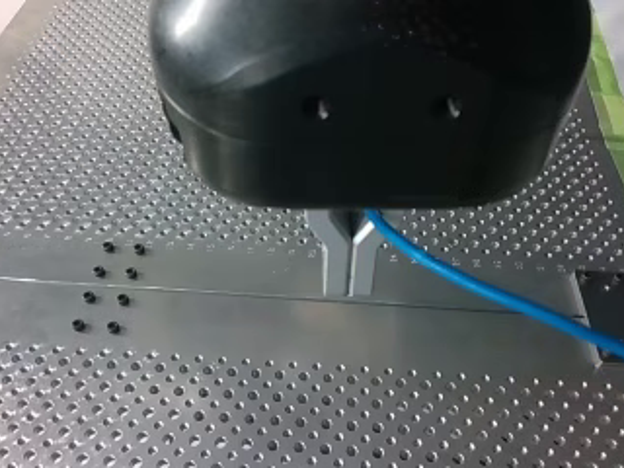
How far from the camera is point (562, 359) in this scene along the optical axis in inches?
19.91

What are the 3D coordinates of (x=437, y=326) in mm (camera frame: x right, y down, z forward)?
(111, 82, 524)

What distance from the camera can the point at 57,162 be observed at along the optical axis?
654 mm

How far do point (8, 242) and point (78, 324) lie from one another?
0.134 m

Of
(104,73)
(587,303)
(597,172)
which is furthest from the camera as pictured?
(104,73)

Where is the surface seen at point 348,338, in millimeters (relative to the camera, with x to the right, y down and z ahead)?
(31, 91, 513)

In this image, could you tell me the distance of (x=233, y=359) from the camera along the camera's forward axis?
0.495 m

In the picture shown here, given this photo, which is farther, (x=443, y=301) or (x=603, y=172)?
(x=603, y=172)

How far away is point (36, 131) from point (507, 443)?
596 millimetres

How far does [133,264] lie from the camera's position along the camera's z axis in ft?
1.842

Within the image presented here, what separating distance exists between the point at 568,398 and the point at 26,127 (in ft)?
2.087

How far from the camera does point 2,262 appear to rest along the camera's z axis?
55.8cm

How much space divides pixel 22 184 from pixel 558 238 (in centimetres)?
55.9

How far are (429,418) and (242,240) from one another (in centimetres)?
24.4

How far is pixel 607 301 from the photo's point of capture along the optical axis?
544mm

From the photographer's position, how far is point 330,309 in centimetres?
53.4

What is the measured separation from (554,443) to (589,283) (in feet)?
0.556

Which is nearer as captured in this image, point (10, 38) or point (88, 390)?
point (88, 390)

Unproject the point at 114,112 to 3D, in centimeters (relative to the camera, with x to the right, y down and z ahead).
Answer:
(-23.8, -14.7, 71.8)

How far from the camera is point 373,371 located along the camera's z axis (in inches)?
19.37

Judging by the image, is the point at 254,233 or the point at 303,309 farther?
the point at 254,233

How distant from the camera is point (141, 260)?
0.564 meters

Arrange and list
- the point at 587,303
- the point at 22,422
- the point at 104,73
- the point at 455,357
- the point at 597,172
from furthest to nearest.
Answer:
the point at 104,73, the point at 597,172, the point at 587,303, the point at 455,357, the point at 22,422
